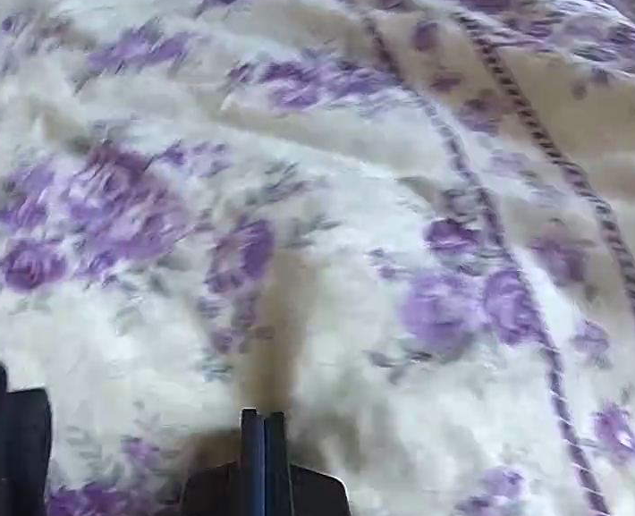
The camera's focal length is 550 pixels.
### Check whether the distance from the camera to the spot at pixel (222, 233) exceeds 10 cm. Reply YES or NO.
YES.

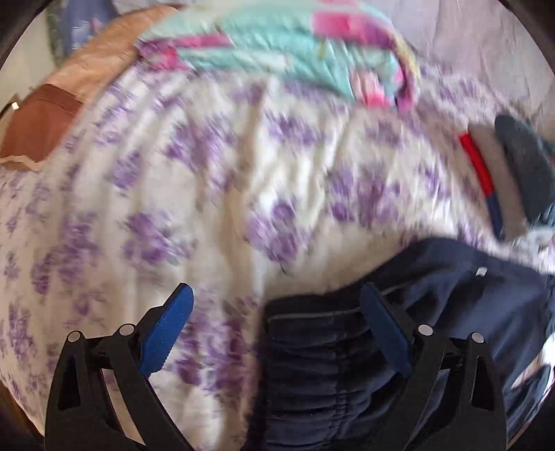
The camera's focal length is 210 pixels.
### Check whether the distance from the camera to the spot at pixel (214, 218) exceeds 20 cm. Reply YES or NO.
NO.

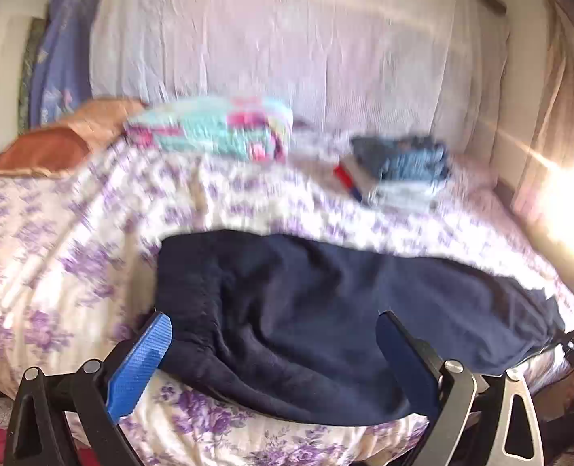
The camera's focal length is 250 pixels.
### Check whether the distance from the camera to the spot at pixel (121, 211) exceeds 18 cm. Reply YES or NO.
YES.

